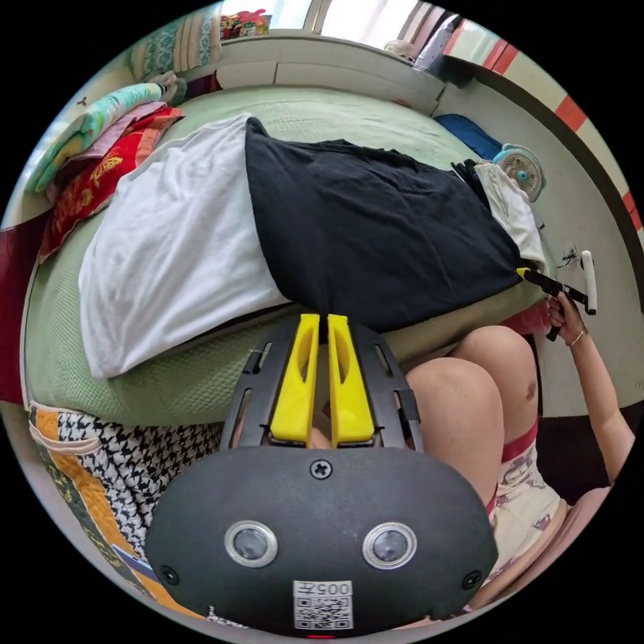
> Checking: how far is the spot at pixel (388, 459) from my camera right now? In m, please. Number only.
0.048
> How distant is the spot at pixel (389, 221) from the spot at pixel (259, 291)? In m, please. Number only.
0.265
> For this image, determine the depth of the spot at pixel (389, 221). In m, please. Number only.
0.306
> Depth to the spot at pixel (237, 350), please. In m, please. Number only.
0.226
